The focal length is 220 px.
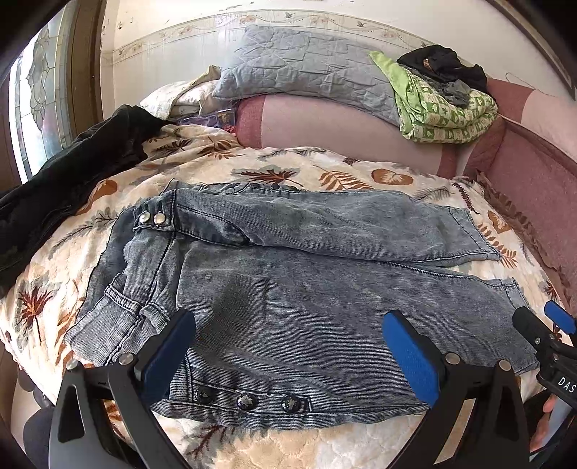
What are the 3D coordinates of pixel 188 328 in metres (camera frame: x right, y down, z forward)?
(-0.052, 0.042, 0.102)

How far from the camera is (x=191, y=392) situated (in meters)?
0.12

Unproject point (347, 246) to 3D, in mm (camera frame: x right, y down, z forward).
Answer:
(70, -1, 252)

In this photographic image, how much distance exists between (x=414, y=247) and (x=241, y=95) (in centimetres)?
66.4

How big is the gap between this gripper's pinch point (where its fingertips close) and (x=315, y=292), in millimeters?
93

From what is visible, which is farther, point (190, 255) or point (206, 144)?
point (206, 144)

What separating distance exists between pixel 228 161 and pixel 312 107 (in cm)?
32.1

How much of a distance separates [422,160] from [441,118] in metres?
0.18

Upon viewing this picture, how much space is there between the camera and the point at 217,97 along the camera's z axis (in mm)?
562

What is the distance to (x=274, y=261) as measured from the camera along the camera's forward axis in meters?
0.25

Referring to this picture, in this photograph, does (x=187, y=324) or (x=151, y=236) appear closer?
(x=187, y=324)

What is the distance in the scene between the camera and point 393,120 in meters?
0.55

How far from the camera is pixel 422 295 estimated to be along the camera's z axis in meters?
0.23

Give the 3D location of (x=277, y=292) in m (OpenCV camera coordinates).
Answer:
(-0.009, 0.043, 0.213)

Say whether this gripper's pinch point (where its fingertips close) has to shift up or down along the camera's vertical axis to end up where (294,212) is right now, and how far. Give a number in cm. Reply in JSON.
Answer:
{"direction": "up", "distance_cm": 7.7}

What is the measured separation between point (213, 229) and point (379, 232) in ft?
0.69

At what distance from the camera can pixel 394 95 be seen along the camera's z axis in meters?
0.50

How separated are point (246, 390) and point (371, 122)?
72.8cm

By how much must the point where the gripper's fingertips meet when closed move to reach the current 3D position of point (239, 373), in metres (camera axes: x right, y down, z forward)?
(-0.035, 0.058, 0.012)

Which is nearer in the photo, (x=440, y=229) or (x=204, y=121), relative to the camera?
(x=440, y=229)

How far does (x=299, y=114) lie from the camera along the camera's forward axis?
591 millimetres

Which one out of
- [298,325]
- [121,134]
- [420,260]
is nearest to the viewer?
[298,325]

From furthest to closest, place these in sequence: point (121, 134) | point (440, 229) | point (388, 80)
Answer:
point (388, 80)
point (121, 134)
point (440, 229)

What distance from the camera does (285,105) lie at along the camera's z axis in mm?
585

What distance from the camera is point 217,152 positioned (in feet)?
1.79

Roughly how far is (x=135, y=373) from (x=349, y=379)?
6.03 inches

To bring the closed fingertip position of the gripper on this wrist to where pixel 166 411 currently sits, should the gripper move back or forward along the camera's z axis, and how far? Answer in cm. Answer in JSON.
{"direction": "back", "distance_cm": 2.1}
